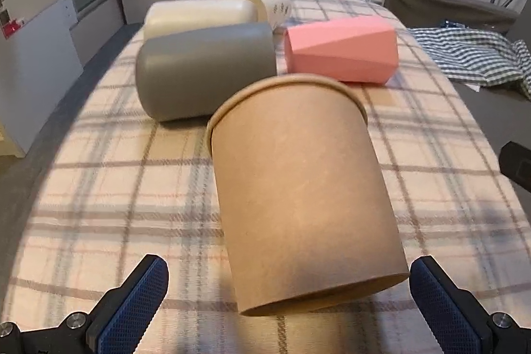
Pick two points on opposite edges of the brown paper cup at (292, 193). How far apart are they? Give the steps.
Real span ≈ 6.8 cm
Endpoints: (220, 210), (381, 173)
Span in pixels = √((381 - 220)² + (210 - 173)²) = 165 px
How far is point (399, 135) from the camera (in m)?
0.230
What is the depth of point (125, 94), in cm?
24.9
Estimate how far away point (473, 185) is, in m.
0.200
